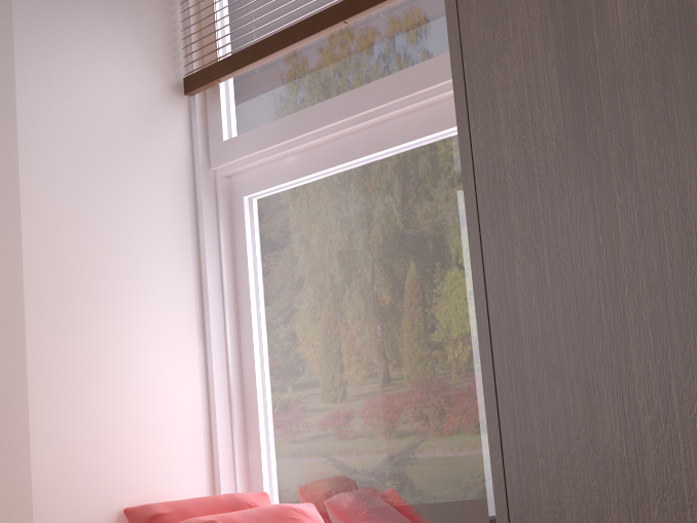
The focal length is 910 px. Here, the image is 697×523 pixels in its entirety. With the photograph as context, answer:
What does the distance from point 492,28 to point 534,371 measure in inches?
22.1

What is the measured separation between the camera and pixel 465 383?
2338mm

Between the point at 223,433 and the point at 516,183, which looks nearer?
the point at 516,183

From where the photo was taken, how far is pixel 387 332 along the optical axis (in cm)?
253

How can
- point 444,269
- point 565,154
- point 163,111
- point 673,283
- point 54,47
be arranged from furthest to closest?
point 163,111
point 54,47
point 444,269
point 565,154
point 673,283

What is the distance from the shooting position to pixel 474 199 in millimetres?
1496

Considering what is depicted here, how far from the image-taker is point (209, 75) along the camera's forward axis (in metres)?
2.87

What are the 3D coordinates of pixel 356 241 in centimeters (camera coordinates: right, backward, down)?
(2, -263, -6)

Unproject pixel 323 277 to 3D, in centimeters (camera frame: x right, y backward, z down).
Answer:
(-7, -270, 5)

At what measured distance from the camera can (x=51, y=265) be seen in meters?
2.51

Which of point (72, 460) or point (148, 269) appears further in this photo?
point (148, 269)

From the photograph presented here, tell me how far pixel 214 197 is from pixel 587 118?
1768mm

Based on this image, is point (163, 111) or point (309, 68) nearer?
point (309, 68)

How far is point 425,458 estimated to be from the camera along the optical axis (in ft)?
7.89

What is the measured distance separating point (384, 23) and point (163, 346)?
1136mm

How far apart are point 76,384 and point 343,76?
1138mm

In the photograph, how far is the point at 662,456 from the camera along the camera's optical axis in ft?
4.10

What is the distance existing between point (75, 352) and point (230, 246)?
645mm

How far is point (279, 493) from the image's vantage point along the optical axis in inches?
109

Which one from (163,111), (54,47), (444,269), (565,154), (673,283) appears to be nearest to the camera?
(673,283)

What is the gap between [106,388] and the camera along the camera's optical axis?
101 inches

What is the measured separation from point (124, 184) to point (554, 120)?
1.65 meters

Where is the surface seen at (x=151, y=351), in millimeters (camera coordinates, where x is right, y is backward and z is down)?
(-582, -2698, 268)
